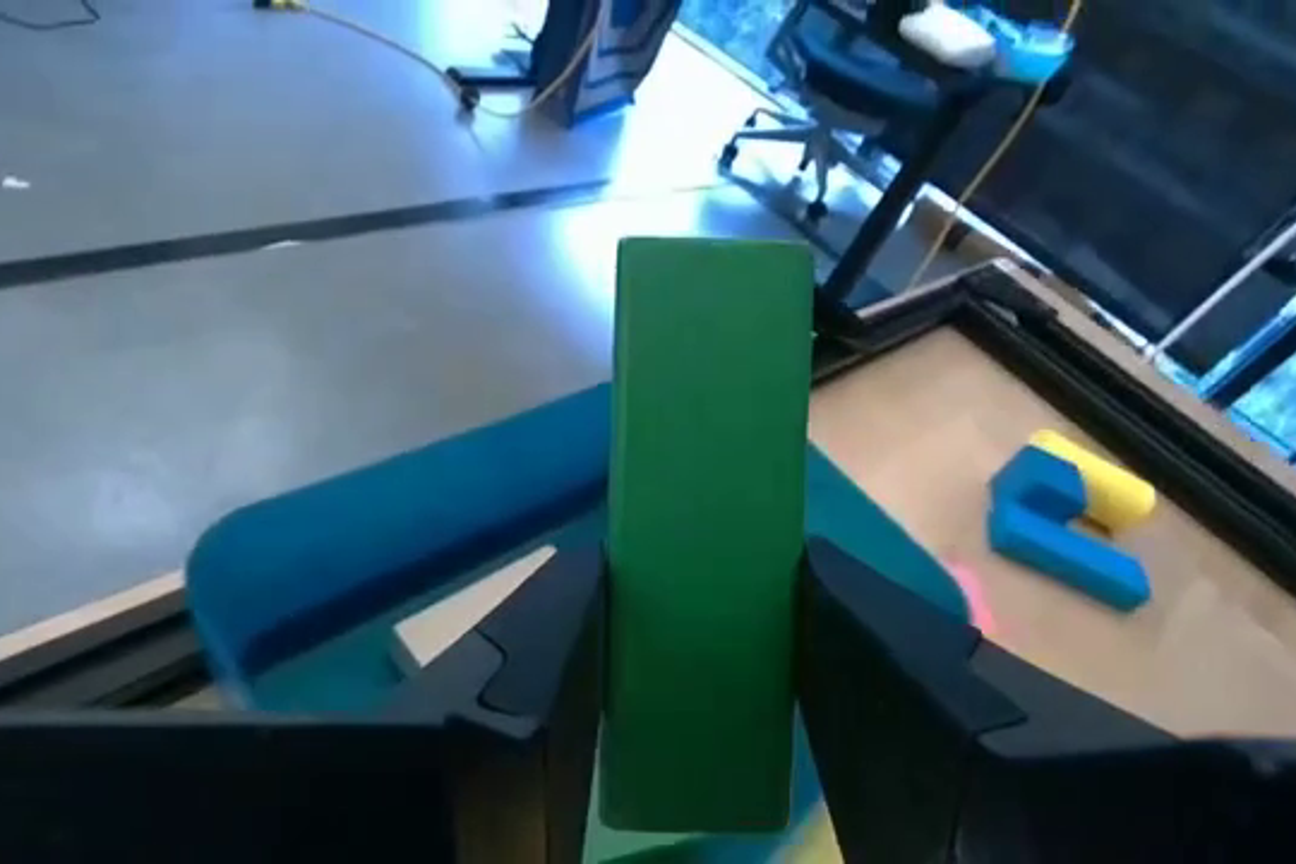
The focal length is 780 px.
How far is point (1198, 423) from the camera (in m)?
0.514
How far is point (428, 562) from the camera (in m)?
0.239
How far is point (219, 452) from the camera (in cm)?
127.2
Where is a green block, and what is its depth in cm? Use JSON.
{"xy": [711, 327], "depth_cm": 9.6}
